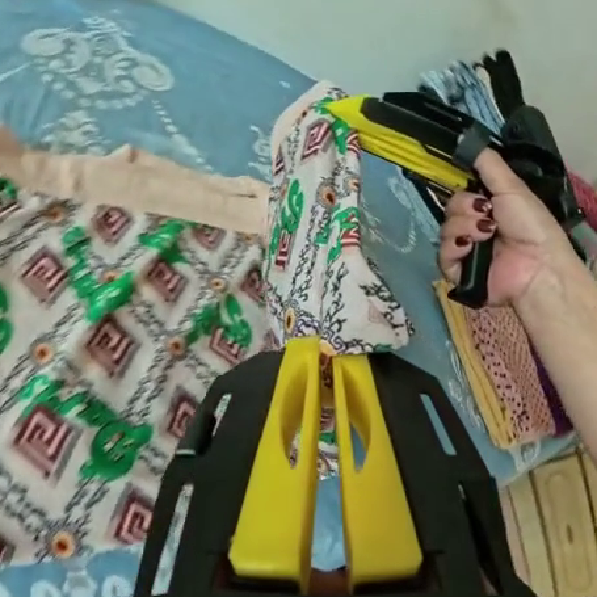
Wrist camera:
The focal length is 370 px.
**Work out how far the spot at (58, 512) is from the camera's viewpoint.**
It's about 0.177 metres away.

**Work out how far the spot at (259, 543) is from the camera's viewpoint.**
It's about 0.059 metres away.

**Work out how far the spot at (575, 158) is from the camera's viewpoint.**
It's about 1.200 metres away.

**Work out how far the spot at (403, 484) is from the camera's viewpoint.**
It's about 0.070 metres away.

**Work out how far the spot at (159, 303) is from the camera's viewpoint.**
It's about 0.313 metres away.

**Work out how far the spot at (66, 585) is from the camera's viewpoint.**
It's about 0.154 metres away.

